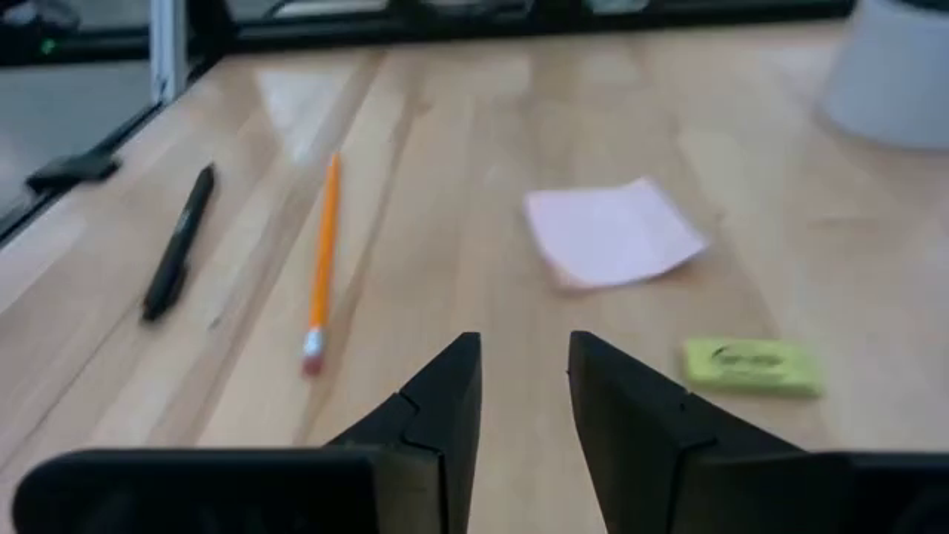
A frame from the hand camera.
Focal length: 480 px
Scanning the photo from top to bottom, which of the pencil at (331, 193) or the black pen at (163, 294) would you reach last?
The black pen.
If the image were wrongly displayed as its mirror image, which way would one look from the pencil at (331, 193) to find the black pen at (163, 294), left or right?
Right.
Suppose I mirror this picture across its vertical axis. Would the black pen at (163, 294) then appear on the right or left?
Right.
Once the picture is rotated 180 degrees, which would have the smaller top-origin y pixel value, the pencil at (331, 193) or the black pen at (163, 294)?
The black pen.
